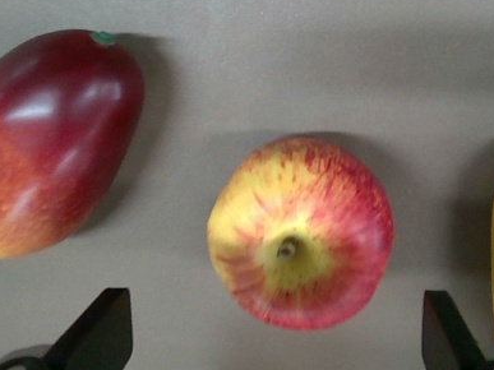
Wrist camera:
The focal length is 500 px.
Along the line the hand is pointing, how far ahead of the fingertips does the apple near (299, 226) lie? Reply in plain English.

Counting only the direction the gripper points, the apple near (299, 226) is ahead of the jaw tips by 1.8 centimetres.

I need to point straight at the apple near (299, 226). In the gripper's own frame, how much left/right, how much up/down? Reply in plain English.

In the gripper's own frame, pointing the fingers straight at the apple near (299, 226) calls for a shift of 0.7 centimetres right and 2.6 centimetres up.

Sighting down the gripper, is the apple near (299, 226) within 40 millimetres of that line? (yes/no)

Yes

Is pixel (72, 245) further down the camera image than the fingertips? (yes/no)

No.

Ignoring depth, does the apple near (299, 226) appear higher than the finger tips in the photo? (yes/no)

Yes.

